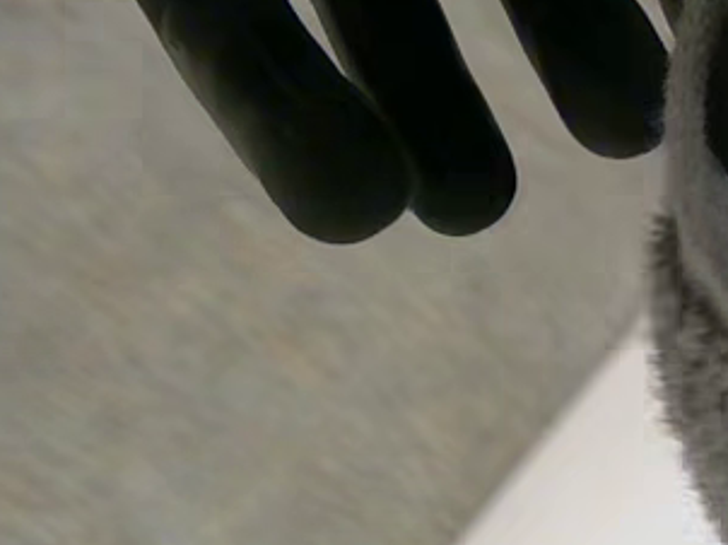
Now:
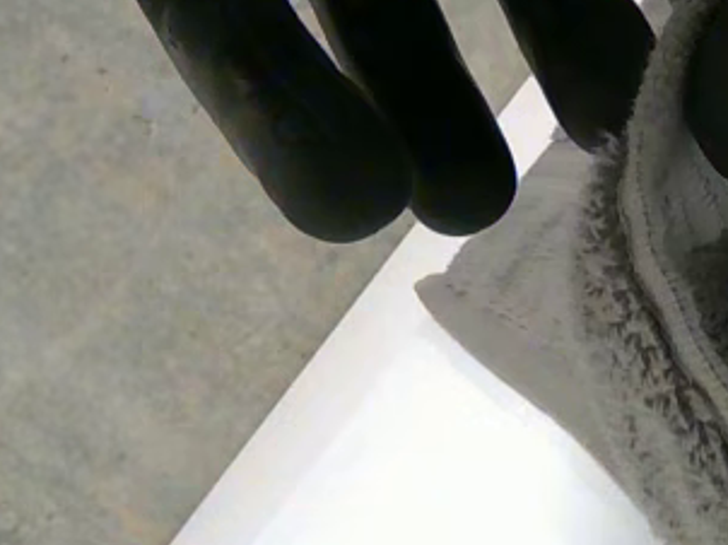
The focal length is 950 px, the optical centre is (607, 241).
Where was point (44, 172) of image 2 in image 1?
[219, 347]
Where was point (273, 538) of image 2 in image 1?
out of view
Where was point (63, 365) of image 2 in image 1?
[219, 541]
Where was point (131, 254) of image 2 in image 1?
[294, 431]
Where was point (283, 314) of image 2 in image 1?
[436, 496]
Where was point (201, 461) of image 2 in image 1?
out of view
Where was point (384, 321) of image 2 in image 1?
[548, 526]
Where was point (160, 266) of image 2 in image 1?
[320, 444]
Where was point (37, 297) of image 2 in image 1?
[200, 472]
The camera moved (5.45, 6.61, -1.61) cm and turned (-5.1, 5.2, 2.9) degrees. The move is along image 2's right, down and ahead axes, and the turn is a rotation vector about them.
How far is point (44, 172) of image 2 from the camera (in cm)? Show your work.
Match in image 1: (219, 347)
Lens distortion: small
With the camera's turn undone = (219, 347) rotated by (5.1, -5.2, -2.9) degrees = (121, 287)
Shift in y = 287 − 172 = 115 px
Pixels from centre = 287 − 241 = 46 px
Depth = (focal length × move down − pixels from centre × move ahead) ÷ shift = (950 × 6.61 − 46 × (-1.61)) ÷ 115 = (6279.5 − (-74.06)) ÷ 115 = 6353.56 ÷ 115 = 55.2 cm
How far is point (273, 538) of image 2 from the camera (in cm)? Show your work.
Match in image 1: out of view, so can't triangulate
Depth ≈ 44.6 cm
